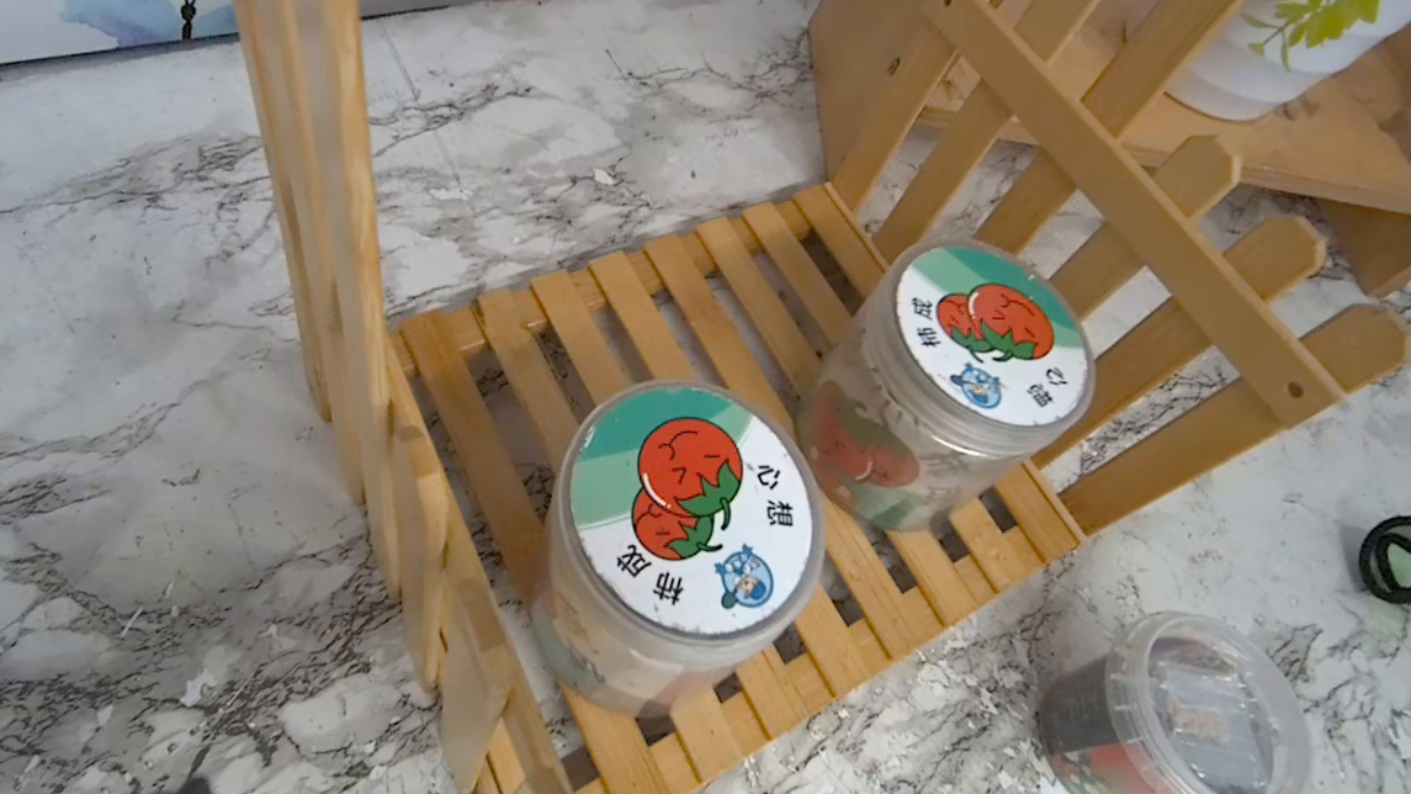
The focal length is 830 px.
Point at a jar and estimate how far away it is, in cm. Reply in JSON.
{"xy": [683, 514], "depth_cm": 24.6}
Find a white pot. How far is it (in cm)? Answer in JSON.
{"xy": [1234, 83], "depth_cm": 42.8}
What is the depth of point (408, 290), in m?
0.395
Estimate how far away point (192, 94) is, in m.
0.427
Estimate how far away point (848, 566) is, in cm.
34.6
